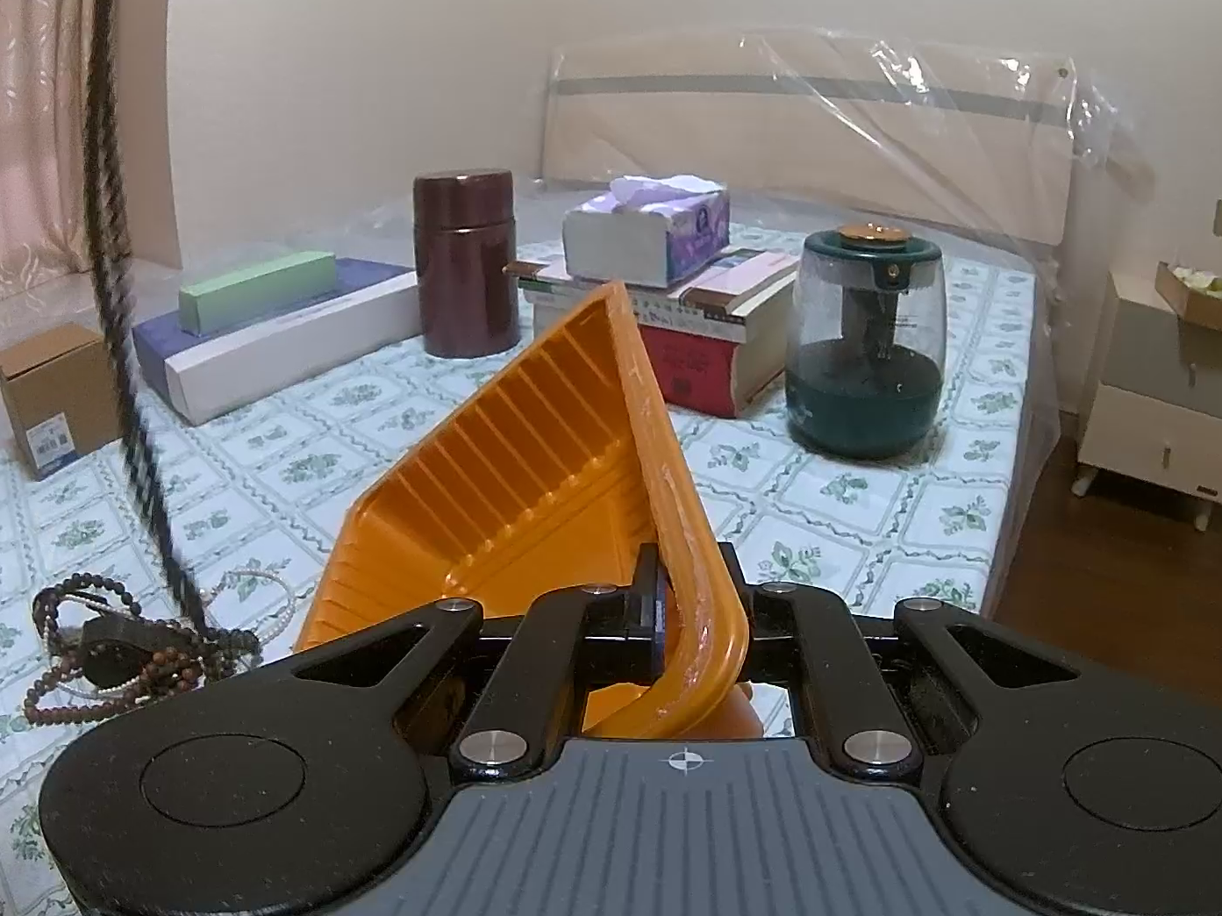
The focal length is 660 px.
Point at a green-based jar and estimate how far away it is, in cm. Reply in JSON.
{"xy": [871, 356], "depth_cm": 44.3}
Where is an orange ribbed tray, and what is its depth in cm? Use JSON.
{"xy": [520, 470], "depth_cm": 33.0}
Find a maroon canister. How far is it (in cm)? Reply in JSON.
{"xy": [465, 260], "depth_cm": 62.0}
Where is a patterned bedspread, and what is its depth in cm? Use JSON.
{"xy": [862, 497], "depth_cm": 42.8}
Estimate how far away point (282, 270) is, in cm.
62.3
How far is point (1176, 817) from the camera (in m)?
0.04
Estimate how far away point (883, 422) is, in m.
0.45
